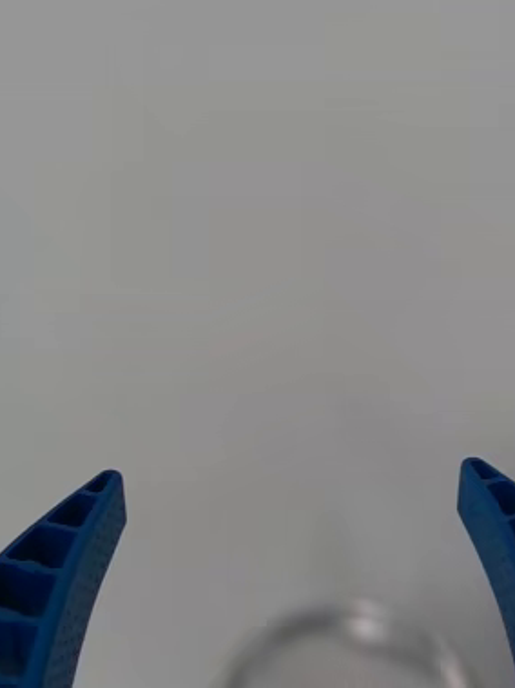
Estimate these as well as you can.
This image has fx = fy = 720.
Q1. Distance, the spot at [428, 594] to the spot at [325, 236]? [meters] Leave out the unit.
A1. 0.130

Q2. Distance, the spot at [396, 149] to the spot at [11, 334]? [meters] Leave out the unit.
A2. 0.229

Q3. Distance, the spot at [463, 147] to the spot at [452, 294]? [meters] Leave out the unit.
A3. 0.041

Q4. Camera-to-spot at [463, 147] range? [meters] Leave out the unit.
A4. 0.178

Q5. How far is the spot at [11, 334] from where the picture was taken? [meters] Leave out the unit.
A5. 0.349

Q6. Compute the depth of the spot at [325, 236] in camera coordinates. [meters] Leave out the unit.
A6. 0.213

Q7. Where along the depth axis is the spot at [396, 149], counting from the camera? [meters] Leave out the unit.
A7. 0.188

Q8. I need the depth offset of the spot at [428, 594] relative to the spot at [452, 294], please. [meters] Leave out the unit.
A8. 0.054

